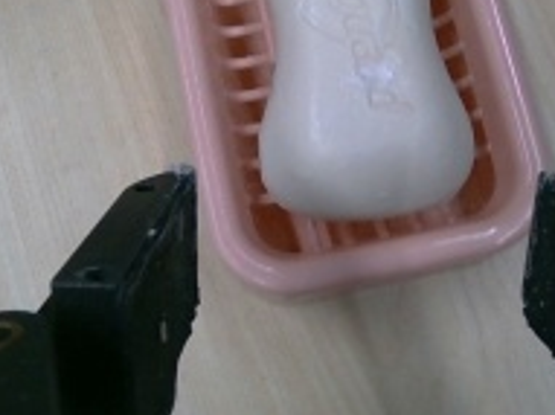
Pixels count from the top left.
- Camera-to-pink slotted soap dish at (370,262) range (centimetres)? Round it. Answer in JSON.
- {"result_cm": 15}
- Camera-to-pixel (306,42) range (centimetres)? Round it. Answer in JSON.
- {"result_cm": 14}
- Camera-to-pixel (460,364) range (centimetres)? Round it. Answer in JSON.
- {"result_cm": 18}
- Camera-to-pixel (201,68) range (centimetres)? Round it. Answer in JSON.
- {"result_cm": 16}
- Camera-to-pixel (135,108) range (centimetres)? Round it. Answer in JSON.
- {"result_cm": 19}
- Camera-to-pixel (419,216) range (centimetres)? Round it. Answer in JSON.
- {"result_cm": 16}
